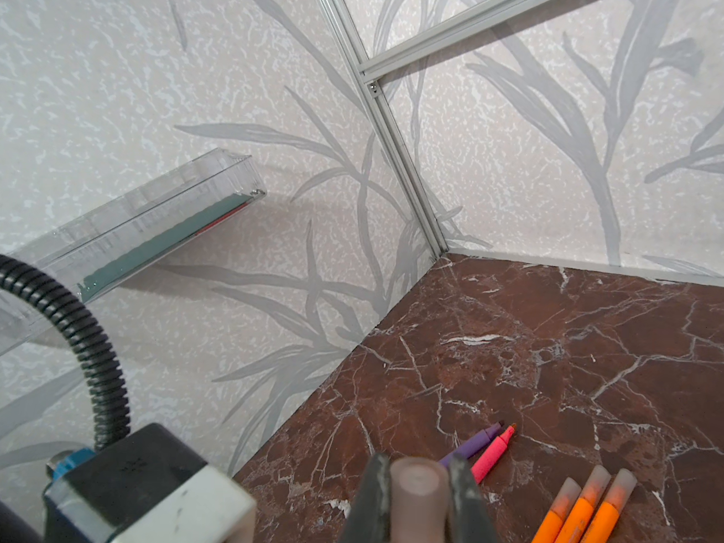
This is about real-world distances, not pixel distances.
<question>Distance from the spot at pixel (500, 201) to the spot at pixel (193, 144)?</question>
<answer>about 519 millimeters</answer>
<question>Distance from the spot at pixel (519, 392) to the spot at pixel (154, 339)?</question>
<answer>about 531 millimeters</answer>
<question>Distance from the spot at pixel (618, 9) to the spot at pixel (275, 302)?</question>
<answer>about 636 millimeters</answer>
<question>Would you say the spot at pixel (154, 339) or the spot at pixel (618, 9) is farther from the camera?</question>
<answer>the spot at pixel (154, 339)</answer>
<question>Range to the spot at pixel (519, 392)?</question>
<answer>about 463 millimeters</answer>
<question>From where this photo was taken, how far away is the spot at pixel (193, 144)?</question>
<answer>about 603 millimeters</answer>
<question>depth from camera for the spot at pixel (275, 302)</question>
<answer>about 700 millimeters</answer>
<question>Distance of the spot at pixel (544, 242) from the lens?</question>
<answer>about 644 millimeters</answer>
